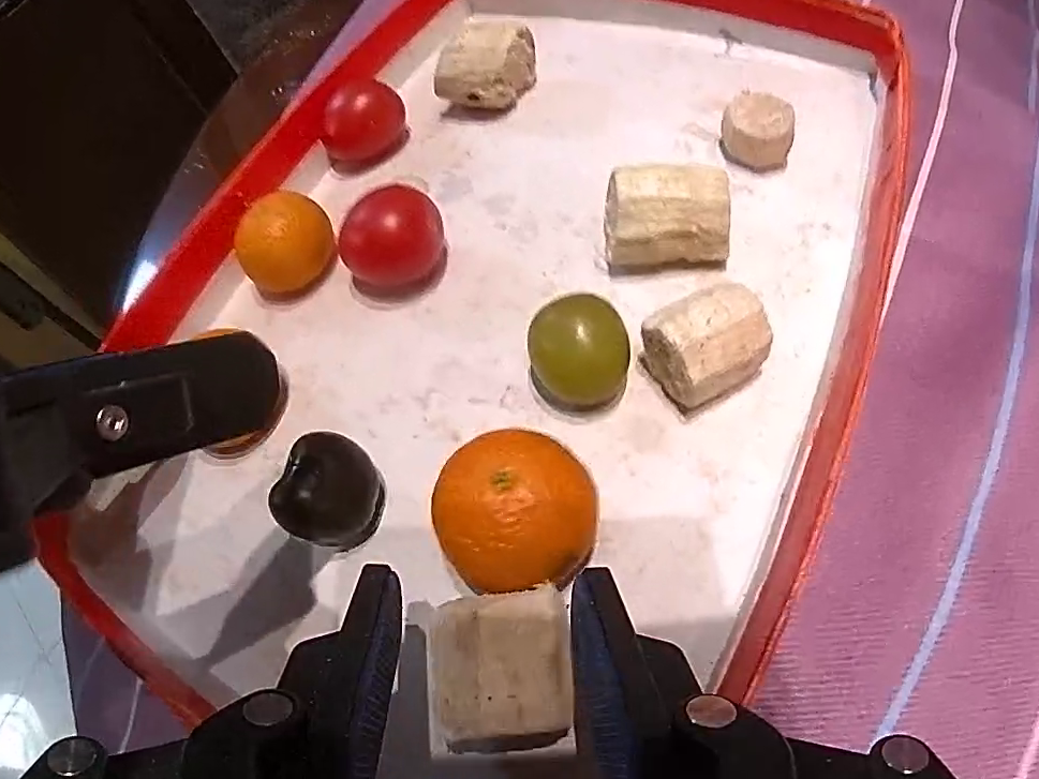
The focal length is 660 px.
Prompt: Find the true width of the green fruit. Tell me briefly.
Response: 1.0 in wide.

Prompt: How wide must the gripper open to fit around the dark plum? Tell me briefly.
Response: 1.1 in, roughly.

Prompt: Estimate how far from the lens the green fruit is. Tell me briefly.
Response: Close to 6.0 in.

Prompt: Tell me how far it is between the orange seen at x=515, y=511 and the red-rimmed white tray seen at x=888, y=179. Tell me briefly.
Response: Just about 5.5 in.

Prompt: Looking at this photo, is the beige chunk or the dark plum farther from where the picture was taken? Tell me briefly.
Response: The dark plum, I'd say.

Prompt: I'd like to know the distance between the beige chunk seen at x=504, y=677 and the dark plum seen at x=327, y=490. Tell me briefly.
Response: Around 2.4 in.

